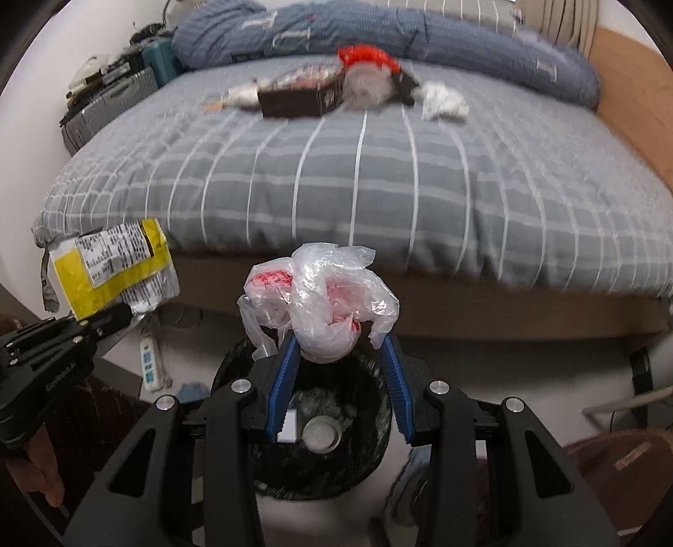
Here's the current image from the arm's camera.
Q1. checking depth order, pixel [306, 175] or pixel [419, 298] nearer the camera?
A1. Pixel [306, 175].

Q2. Can you tell how far pixel [403, 406] is from the camera?
A2. 0.072 m.

Q3. How far from the camera would you say pixel [446, 168] is?
A3. 0.203 m.

Q4. Is it pixel [449, 148] or pixel [557, 351] that's closer to the camera?
A4. Pixel [449, 148].

Q5. From pixel [273, 181], how far is pixel [446, 168]?
A5. 0.153 m.

Q6. distance from pixel [449, 148] to pixel [419, 298]?
A6. 0.173 m.

